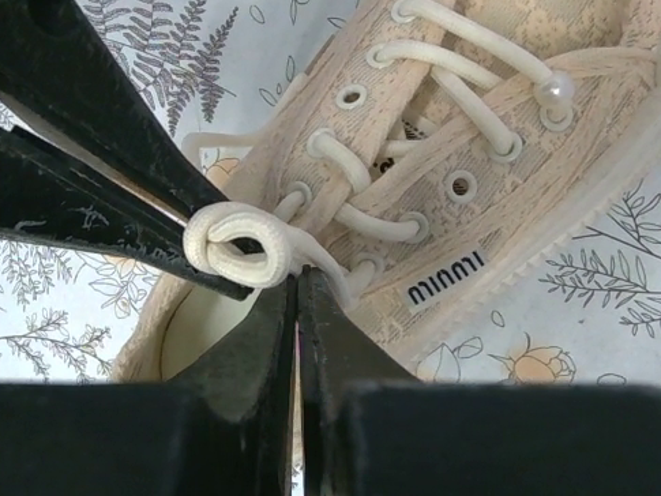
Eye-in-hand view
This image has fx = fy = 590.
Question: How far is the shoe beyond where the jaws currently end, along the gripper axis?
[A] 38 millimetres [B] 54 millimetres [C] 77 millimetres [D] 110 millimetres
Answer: A

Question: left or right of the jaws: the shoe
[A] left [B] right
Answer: B

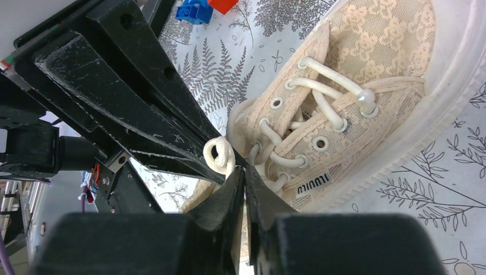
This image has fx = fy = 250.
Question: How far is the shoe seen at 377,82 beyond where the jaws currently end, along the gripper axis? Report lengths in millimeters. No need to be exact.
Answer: 24 millimetres

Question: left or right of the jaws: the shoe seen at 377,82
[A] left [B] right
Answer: B

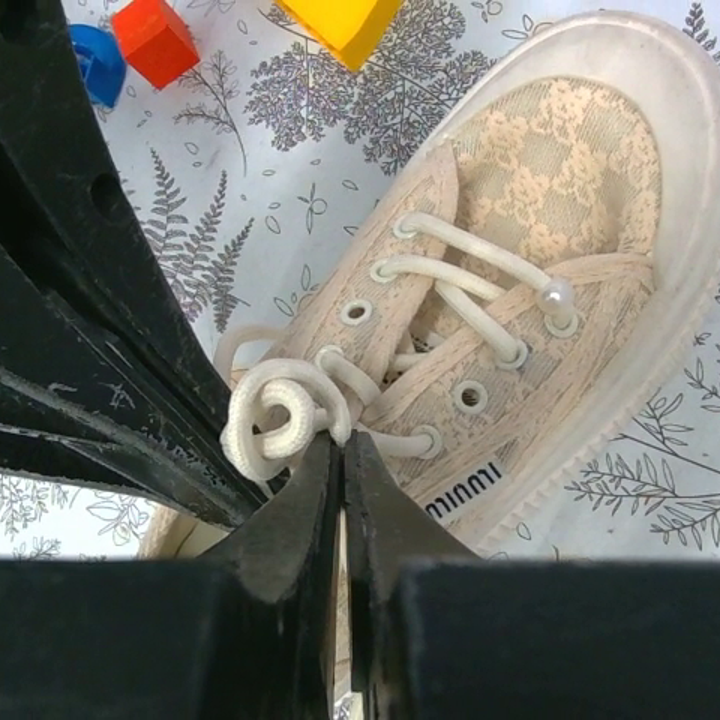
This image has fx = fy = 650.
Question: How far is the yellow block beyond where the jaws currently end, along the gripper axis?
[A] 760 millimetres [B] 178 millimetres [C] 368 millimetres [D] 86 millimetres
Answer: B

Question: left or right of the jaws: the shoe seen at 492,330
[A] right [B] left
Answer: A

